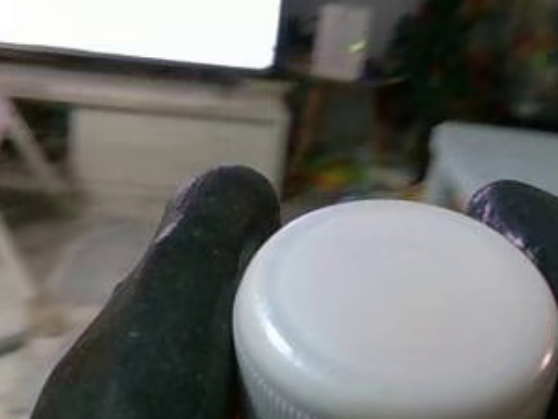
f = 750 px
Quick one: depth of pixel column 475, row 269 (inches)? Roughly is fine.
3 inches

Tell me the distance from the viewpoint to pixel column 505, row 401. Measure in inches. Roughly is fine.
2 inches

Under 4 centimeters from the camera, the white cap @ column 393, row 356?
no

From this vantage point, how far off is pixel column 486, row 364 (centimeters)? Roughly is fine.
6 centimeters

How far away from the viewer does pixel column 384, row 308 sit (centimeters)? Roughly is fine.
6 centimeters

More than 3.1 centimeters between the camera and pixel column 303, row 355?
yes

